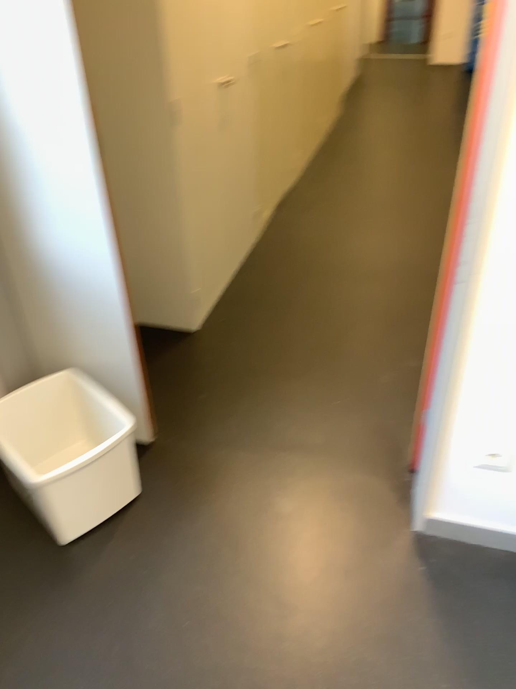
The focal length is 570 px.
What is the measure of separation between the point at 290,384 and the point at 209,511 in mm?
677

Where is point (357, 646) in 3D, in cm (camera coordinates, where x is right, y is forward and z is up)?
(25, 145, -78)

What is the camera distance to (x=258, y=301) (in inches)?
112

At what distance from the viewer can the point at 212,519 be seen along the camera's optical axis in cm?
178

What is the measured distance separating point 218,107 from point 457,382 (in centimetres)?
180

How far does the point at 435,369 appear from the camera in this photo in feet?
4.70

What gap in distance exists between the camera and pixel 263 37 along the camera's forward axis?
124 inches

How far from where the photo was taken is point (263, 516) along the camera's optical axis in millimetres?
1782

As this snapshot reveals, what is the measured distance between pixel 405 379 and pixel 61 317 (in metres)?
1.34

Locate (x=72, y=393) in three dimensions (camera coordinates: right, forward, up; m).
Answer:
(-0.63, 1.94, -0.19)

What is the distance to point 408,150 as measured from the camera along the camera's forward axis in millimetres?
4766

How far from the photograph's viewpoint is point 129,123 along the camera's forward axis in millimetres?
2146

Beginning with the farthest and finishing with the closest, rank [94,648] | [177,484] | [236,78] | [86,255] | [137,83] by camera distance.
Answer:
1. [236,78]
2. [137,83]
3. [177,484]
4. [86,255]
5. [94,648]

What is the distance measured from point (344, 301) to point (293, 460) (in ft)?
3.55

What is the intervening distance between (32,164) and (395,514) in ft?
4.79

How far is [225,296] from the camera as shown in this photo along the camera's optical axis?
9.55 ft

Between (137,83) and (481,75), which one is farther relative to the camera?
(137,83)

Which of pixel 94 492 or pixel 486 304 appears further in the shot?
pixel 94 492

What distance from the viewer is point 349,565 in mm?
1634

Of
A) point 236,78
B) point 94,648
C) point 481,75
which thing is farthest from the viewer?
point 236,78

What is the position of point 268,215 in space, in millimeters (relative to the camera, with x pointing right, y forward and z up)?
(77, 3707, 789)

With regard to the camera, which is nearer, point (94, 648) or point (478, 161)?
point (478, 161)

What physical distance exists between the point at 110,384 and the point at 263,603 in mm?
839
